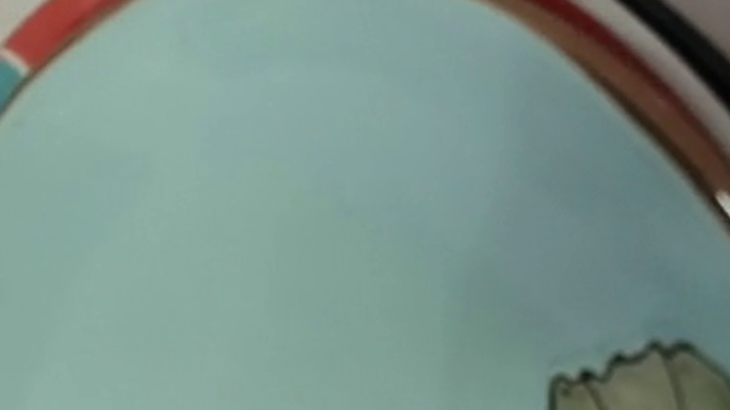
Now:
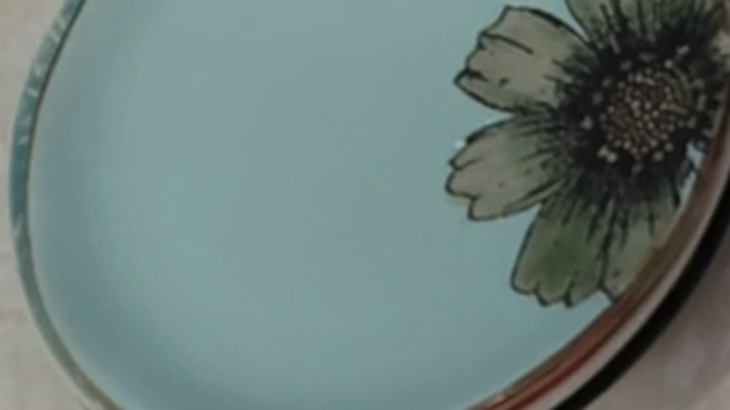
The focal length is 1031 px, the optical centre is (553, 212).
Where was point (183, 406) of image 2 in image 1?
out of view
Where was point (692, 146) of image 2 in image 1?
out of view
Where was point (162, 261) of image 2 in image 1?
out of view
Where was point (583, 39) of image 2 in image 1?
out of view
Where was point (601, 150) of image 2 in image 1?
out of view
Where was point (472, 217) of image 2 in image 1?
out of view
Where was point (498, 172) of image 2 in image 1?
out of view
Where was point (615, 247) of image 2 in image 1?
out of view
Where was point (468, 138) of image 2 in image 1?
out of view
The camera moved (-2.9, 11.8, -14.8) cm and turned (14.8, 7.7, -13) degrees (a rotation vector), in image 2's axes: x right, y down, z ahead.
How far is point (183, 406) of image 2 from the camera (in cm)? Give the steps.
In image 1: out of view, so can't triangulate
Depth by eye ≈ 23.7 cm
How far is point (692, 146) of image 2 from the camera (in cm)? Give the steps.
In image 1: out of view, so can't triangulate
Depth by eye ≈ 22.3 cm
